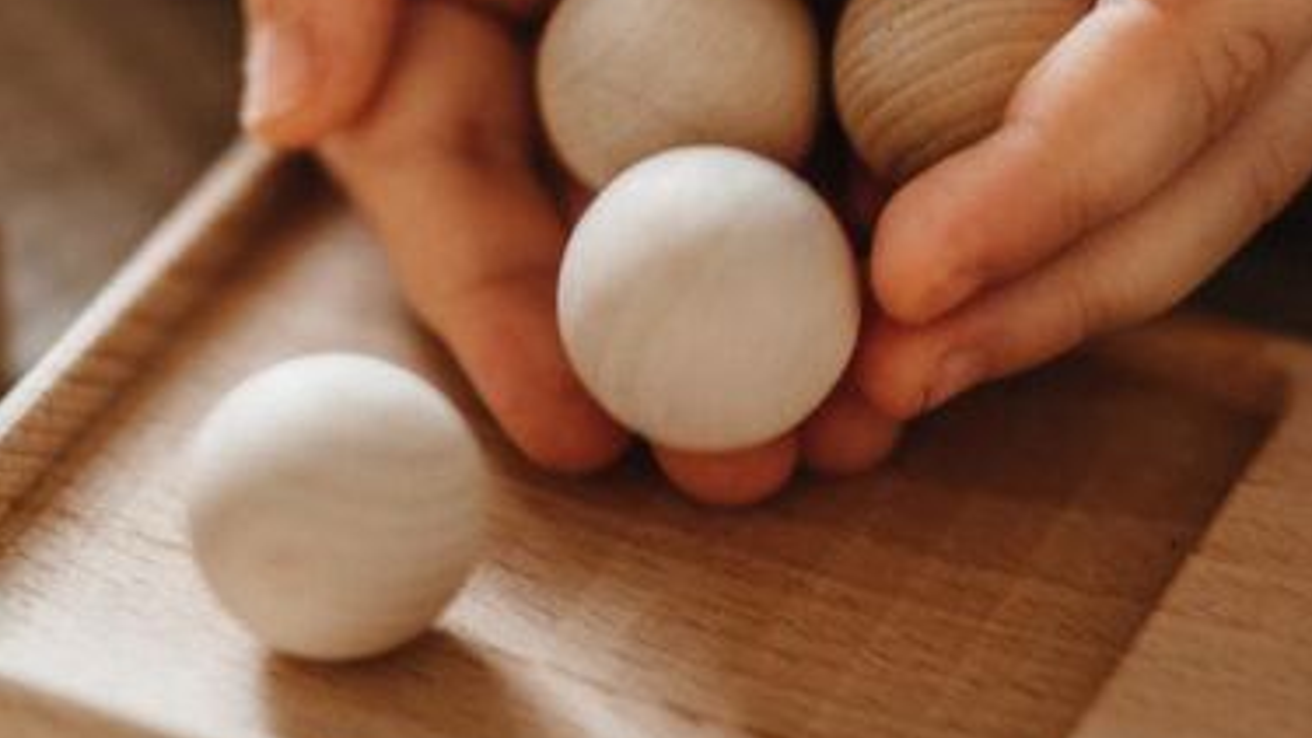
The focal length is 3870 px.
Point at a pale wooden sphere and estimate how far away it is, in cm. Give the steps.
Pixel: (708, 299)
Opposite edges: (645, 162), (771, 435)
Apparent span = √((771 − 645)² + (435 − 162)²) = 301 px
True span ≈ 2.5 cm
Depth = focal length × true span ÷ apparent span = 3870 × 2.5 ÷ 301 = 32.1 cm
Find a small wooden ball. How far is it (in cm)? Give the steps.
Pixel: (334, 505)
Opposite edges: (323, 355), (348, 655)
Apparent span = √((348 − 323)² + (655 − 355)²) = 301 px
True span ≈ 2.5 cm
Depth = focal length × true span ÷ apparent span = 3870 × 2.5 ÷ 301 = 32.1 cm
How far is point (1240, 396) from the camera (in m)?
0.363
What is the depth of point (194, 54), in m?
0.447
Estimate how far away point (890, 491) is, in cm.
34.9
